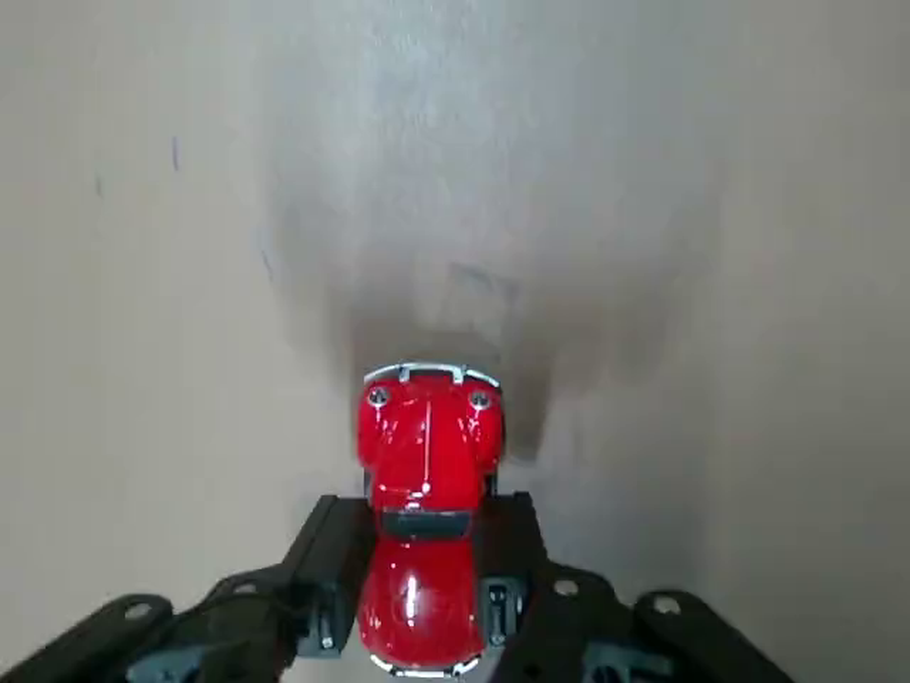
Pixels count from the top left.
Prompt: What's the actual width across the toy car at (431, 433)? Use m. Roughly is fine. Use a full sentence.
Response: Width-wise, the toy car at (431, 433) comes in at 0.04 m.

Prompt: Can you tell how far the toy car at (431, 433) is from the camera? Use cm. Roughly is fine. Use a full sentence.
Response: The depth of the toy car at (431, 433) is 14 cm.

